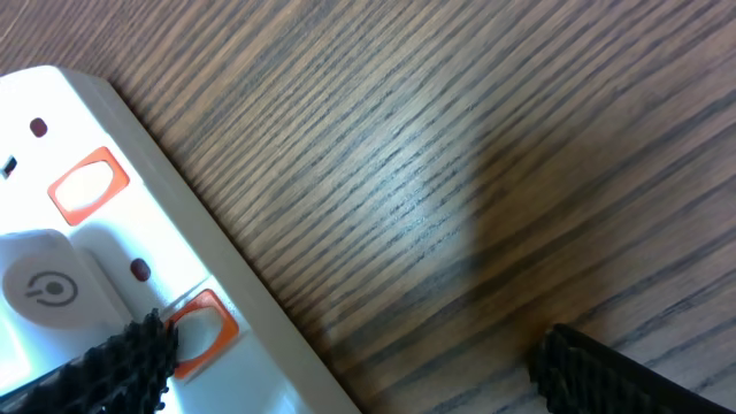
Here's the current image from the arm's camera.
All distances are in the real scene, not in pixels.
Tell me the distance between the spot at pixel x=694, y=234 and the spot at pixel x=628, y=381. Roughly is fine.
5 cm

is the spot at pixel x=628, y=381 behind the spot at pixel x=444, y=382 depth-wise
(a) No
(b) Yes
(a)

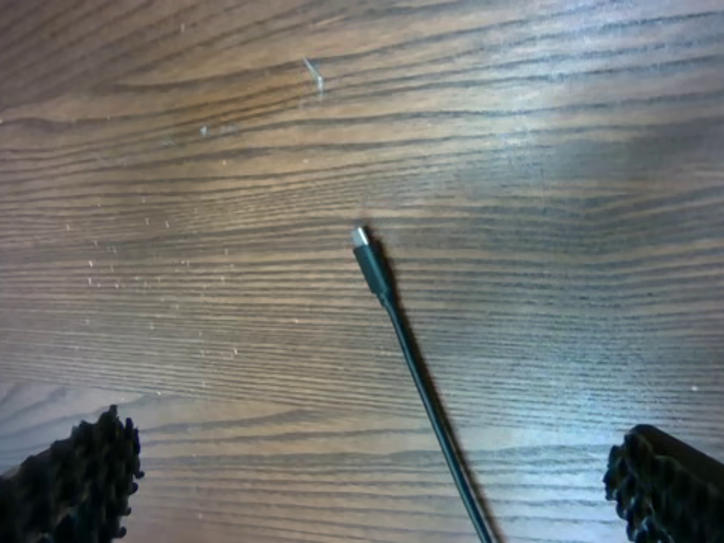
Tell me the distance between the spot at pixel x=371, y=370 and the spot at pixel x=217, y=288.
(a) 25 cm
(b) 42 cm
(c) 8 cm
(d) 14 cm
(c)

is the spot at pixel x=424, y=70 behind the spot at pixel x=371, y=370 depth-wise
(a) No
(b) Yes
(a)

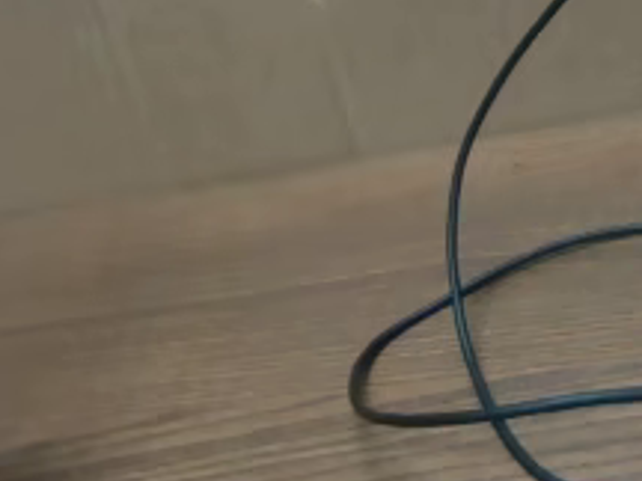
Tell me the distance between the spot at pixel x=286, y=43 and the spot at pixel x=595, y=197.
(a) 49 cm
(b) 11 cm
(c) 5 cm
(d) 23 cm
(d)

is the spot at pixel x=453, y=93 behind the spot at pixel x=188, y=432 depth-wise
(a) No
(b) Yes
(b)

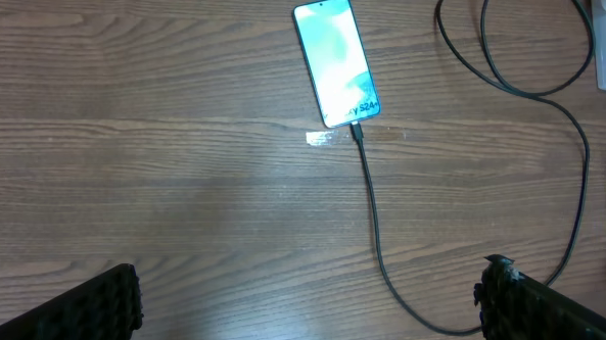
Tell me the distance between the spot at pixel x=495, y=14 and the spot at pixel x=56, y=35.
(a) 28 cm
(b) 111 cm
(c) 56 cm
(c)

